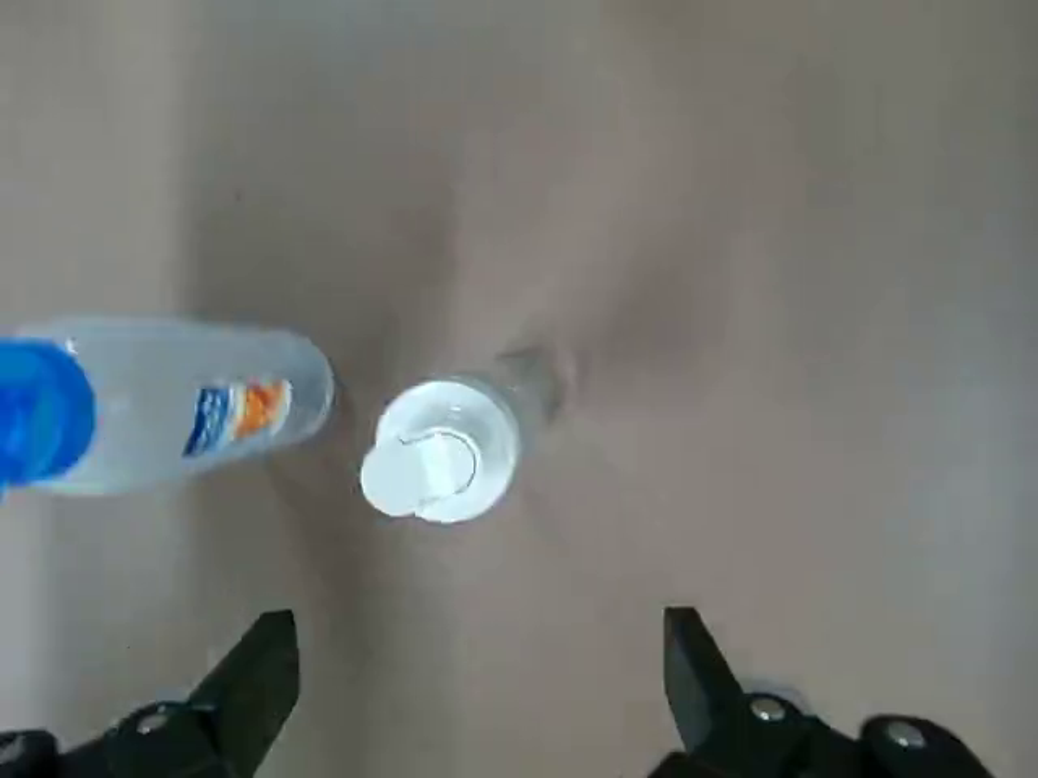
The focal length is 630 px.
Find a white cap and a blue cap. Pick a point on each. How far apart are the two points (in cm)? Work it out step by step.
White cap: at (441, 462), depth ≈ 23.2 cm
Blue cap: at (49, 412), depth ≈ 25.2 cm
Offset in the image plane ≈ 16.3 cm
Depth offset = 25.2 − 23.2 = 2.0 cm
Distance = √(offset in the image plane² + depth offset²) = √(16.3² + 2.0²) = 16.4 cm
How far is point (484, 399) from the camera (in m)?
0.262
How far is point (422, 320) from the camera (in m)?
0.488
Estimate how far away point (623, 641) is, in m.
0.495
